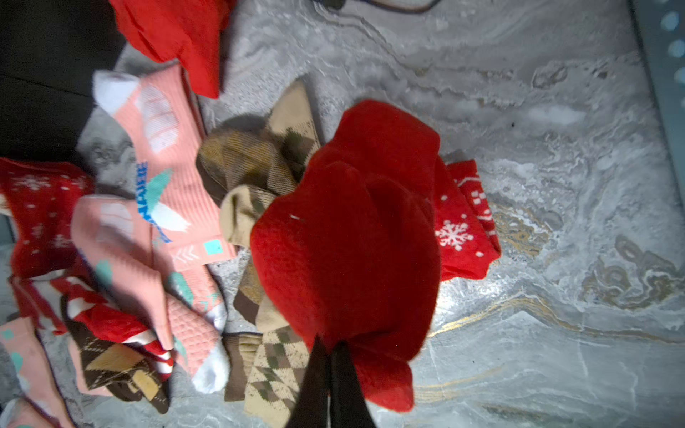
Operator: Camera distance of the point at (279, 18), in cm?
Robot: approximately 22.3 cm
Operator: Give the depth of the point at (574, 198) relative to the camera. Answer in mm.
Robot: approximately 175 mm
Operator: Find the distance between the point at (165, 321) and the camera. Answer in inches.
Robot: approximately 10.3 in
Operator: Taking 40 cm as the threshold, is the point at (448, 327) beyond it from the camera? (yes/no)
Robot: no
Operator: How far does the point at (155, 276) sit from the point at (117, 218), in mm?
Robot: approximately 86 mm
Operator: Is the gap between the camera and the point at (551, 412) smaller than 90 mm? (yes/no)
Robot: no
